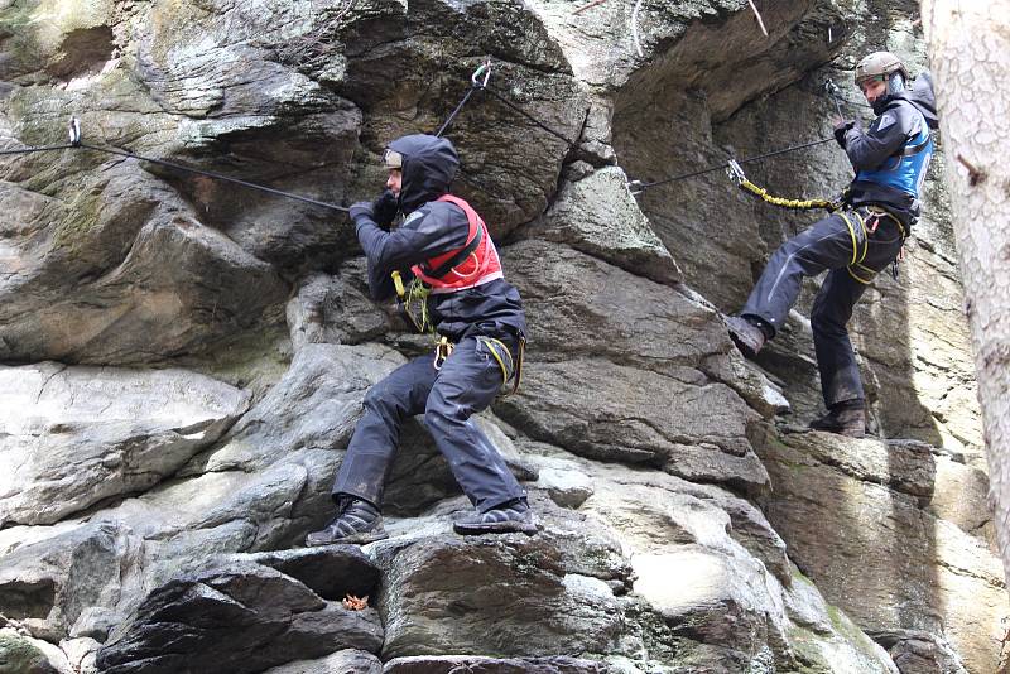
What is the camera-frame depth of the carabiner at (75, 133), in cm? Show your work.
Edge pixels: (74, 116), (74, 146)
True span across the line of sight: about 18.4 cm
Apparent span = 146 - 116 = 30 px
Focal length: about 1290 px
Depth = focal length * true span / apparent span = 1290 * 18.4 / 30 = 791.2 cm
